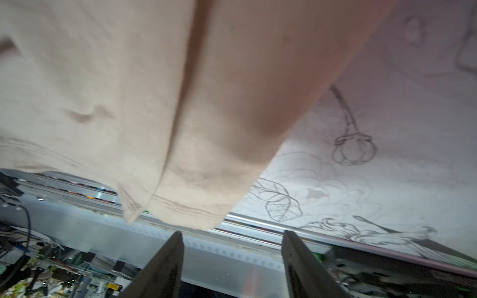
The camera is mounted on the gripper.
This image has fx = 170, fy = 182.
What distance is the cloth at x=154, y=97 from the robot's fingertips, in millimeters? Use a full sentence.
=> The Euclidean distance from the gripper fingertips to the cloth at x=154, y=97 is 83mm.
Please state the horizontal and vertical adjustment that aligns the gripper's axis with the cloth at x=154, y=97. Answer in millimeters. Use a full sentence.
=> The in-plane displacement from the gripper axis to the cloth at x=154, y=97 amounts to 38mm left and 72mm up.
